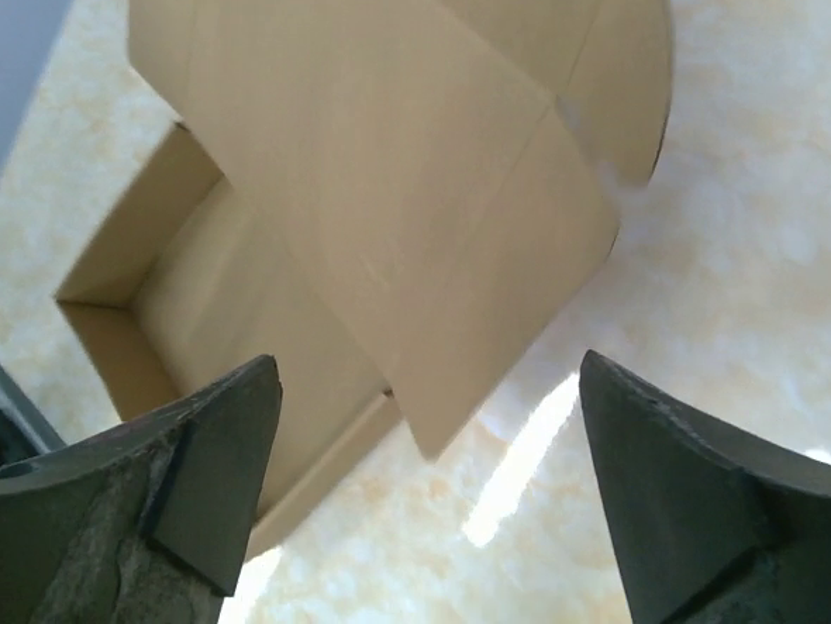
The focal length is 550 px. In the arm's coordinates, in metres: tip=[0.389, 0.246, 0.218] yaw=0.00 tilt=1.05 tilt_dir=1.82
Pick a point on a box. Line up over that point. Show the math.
Box: at (183, 289)
Spot straight below the gripper: (563, 363)
Gap right in the picture ≈ -0.317 m
Gap up in the picture ≈ 0.059 m
Picture right, in the arm's axes = (cos(yaw), sin(yaw)) = (cos(0.00), sin(0.00)) = (1.000, 0.000)
Picture up, in the arm's axes = (-sin(yaw), cos(yaw)) = (0.000, 1.000)
Move = gap right × picture right + gap up × picture up = -0.317 × (1.000, 0.000) + 0.059 × (0.000, 1.000) = (-0.317, 0.059) m
Target = tip + move = (0.389, 0.246) + (-0.317, 0.059) = (0.072, 0.305) m
Length of the move = √((-0.317)² + 0.059²) = 0.322 m
Lined up to begin with (within 0.02 m)? 0.322 ≥ 0.02, so no
